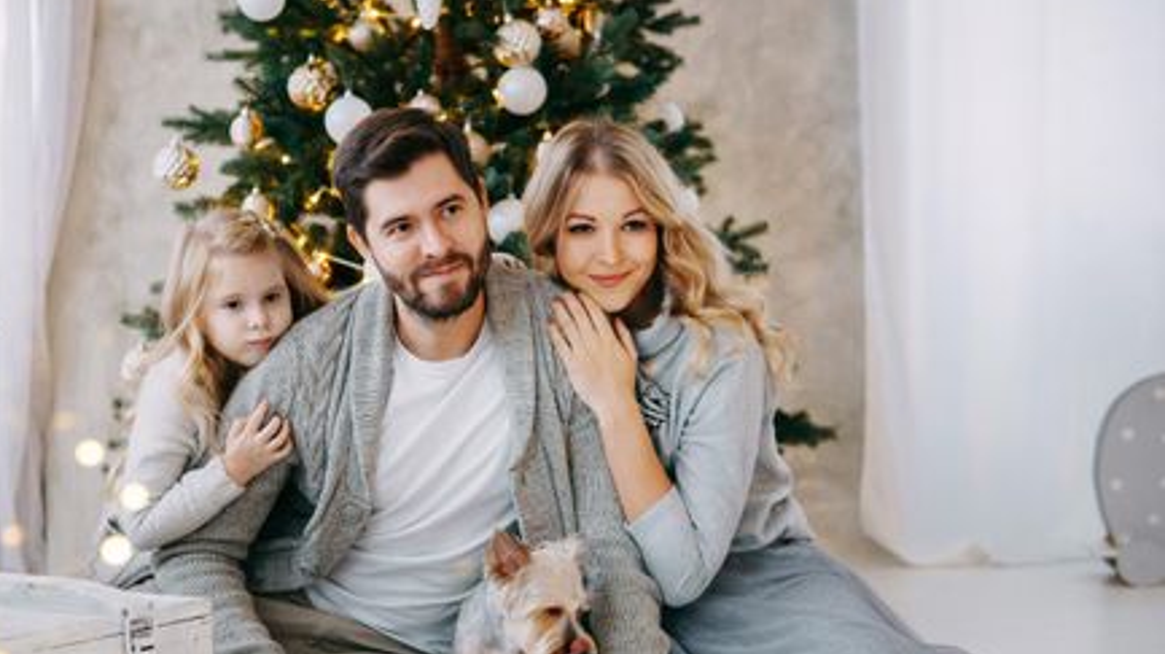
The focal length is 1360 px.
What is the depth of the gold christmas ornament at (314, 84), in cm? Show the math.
Edge pixels: (312, 55), (312, 111)
Real span ~ 11.7 cm
Apparent span = 111 - 55 = 56 px
Distance = focal length * real span / apparent span = 1360 * 11.7 / 56 = 284.1 cm
